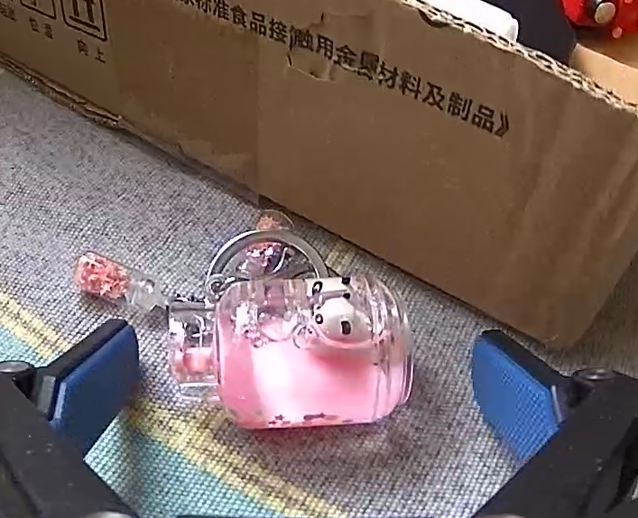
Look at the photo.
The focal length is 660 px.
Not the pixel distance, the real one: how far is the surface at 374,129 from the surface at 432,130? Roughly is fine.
15 mm.
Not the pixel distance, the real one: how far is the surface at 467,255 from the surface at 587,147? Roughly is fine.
46 mm.
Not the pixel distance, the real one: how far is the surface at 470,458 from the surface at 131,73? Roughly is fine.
141 mm.
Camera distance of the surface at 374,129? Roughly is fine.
150 mm.
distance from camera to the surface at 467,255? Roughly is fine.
160 mm.
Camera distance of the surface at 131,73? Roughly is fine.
187 mm.
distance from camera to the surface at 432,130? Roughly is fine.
141 mm.
